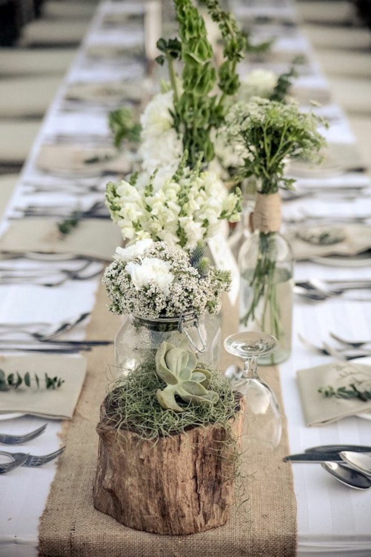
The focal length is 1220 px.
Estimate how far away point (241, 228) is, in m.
2.297
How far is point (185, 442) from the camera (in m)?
1.496
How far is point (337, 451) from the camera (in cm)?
170.4
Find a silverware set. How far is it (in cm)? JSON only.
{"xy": [64, 211], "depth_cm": 260.6}
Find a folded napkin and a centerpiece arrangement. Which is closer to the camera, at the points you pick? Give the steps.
Folded napkin: pixel (81, 159), depth: about 294.4 cm
Centerpiece arrangement: pixel (266, 242), depth: about 191.2 cm
Compare the depths: 191.2 < 294.4
Closer to the camera: centerpiece arrangement
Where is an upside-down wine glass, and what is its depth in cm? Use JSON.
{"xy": [256, 388], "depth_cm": 168.8}
